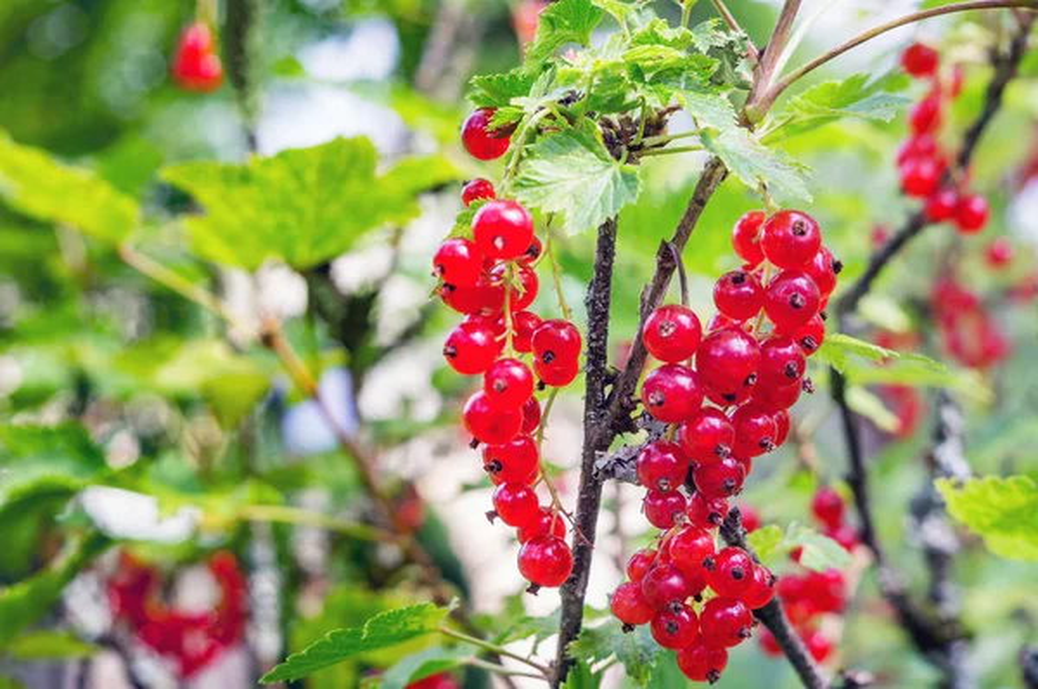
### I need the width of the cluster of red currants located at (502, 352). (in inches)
0.8in

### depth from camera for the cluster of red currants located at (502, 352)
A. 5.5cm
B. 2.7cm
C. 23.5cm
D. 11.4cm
C.

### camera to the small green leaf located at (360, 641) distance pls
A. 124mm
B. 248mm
B.

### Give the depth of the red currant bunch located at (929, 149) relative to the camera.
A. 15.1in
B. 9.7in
A.

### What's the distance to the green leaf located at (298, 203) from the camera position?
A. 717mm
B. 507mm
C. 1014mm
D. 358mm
D.

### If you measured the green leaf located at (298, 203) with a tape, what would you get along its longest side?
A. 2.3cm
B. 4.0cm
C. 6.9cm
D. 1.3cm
C.

